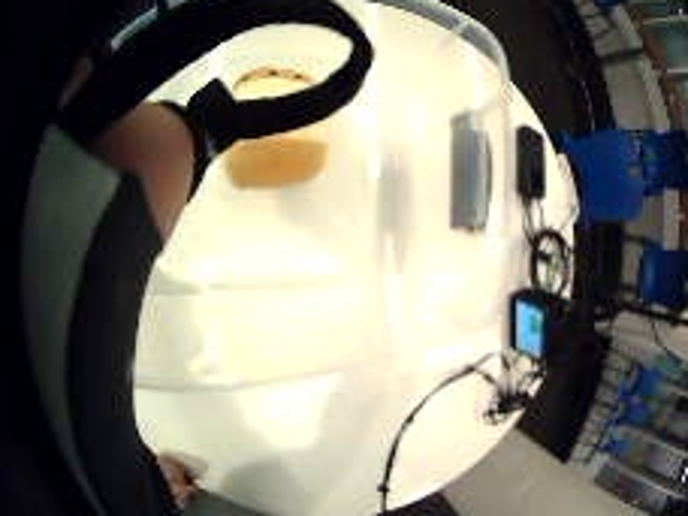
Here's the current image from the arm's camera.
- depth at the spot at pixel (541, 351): 309 mm
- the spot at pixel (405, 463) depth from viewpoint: 376 mm
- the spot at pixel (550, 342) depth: 295 mm
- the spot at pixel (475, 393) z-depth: 391 mm
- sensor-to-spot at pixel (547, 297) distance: 328 mm
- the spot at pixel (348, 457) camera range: 343 mm
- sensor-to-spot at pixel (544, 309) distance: 305 mm
